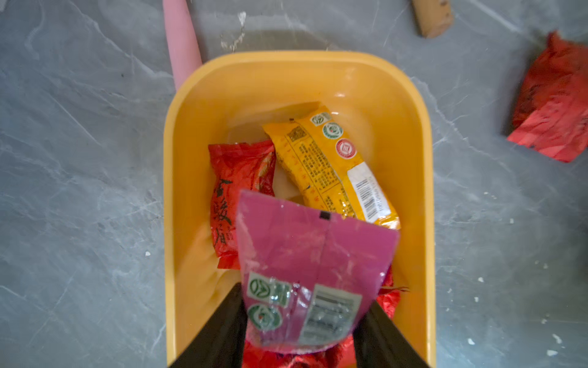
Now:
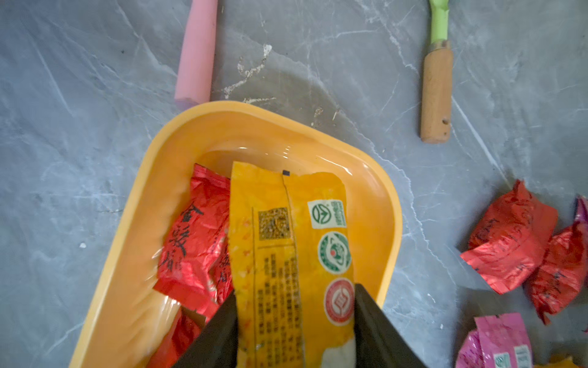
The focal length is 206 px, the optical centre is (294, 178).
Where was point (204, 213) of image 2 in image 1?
[233, 181]
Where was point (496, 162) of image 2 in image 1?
[518, 28]
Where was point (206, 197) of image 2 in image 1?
[229, 168]
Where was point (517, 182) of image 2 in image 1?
[550, 35]
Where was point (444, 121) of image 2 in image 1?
[441, 4]
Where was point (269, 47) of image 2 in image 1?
[243, 14]
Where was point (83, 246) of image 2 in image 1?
[147, 254]
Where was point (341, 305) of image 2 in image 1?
moved
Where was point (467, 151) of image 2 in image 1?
[479, 30]
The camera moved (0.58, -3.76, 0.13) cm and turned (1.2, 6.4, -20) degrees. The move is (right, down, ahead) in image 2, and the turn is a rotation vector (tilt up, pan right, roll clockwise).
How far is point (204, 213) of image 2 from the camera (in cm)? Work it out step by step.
In image 1: (233, 181)
Lens distortion: small
With the camera's turn undone = (233, 181) rotated by (-1.2, -6.4, 20) degrees = (210, 159)
Shift in y = 159 − 213 = -54 px
Pixels from centre = 159 − 178 = -19 px
Depth = (focal length × move down − pixels from centre × move ahead) / shift = (206 × (-3.76) − (-19) × 0.13) / (-54) = (-774.56 − (-2.47)) / (-54) = -772.09 / (-54) = 14.3 cm
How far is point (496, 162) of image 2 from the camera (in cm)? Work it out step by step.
In image 1: (518, 28)
Lens distortion: small, but non-square pixels can throw off triangulation
Estimated depth ≈ 22.2 cm
